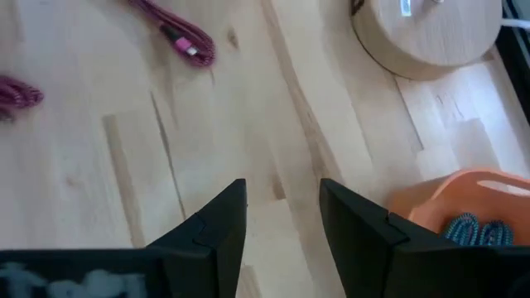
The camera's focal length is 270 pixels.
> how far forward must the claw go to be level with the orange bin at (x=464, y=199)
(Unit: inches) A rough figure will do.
About 5 in.
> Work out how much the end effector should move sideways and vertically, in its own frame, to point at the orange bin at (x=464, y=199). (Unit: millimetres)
Right: 176 mm, then down: 77 mm.
